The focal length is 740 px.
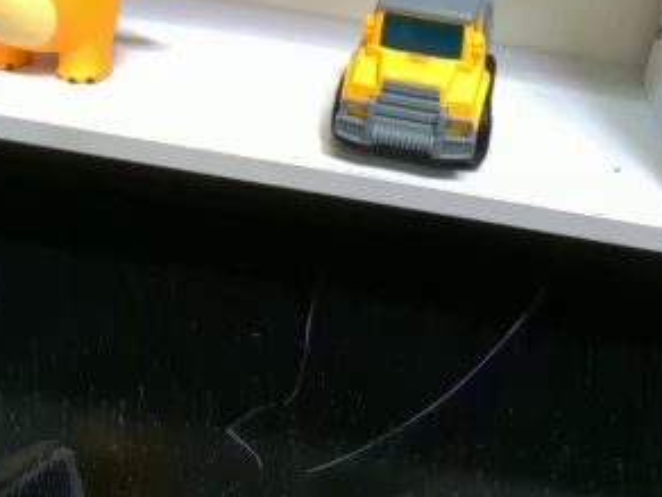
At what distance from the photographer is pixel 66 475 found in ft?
0.336

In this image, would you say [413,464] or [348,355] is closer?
[413,464]

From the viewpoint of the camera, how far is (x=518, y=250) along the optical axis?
44.0 centimetres

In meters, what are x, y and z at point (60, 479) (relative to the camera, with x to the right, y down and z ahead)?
(-0.036, 0.031, 0.099)

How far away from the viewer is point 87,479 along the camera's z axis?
0.278 meters

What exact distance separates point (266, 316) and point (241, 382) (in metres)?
0.049

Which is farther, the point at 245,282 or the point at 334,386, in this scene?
the point at 245,282

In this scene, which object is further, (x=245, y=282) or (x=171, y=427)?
(x=245, y=282)

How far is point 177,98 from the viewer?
0.341m

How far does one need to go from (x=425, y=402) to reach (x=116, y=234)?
0.202 metres

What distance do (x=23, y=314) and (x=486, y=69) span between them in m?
0.240

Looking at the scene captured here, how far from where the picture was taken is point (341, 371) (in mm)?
339

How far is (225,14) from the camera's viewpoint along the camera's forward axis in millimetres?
444

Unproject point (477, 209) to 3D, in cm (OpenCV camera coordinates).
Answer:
(6.0, -1.6, 29.8)

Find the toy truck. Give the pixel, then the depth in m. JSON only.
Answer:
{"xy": [416, 55], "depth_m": 0.287}

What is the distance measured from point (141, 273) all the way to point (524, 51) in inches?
10.16

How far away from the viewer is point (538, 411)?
1.067 feet

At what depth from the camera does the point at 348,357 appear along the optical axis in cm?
34.7
